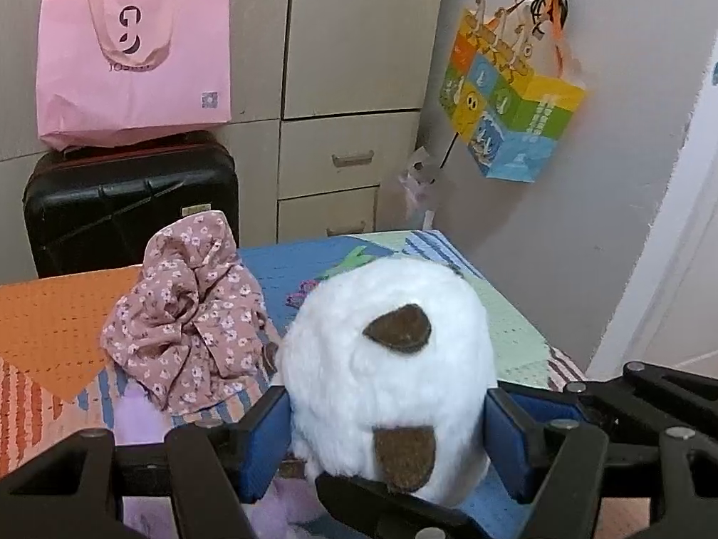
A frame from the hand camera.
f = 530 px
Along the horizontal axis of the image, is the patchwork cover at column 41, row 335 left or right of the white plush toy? left
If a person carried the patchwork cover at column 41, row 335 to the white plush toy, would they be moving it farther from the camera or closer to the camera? closer
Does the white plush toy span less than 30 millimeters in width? no
